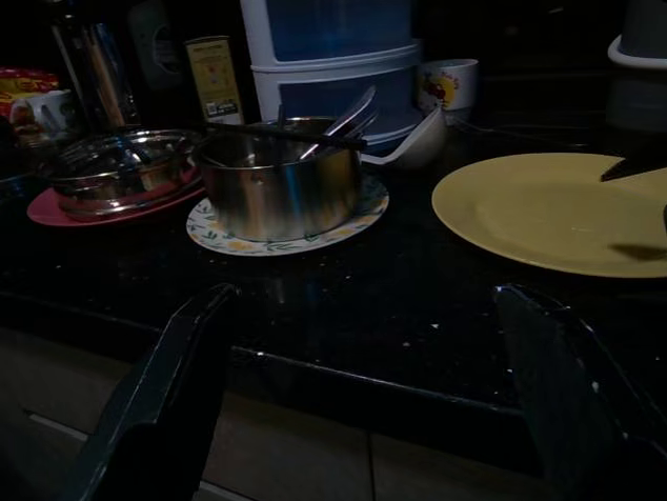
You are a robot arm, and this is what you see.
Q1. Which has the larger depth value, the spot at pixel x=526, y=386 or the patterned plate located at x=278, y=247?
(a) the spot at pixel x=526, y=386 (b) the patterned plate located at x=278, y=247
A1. (b) the patterned plate located at x=278, y=247

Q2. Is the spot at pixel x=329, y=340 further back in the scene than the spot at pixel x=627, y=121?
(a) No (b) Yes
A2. (a) No

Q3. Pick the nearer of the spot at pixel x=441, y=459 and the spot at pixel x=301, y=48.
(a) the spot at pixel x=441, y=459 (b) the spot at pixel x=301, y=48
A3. (a) the spot at pixel x=441, y=459

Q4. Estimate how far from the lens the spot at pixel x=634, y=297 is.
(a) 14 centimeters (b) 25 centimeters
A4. (b) 25 centimeters

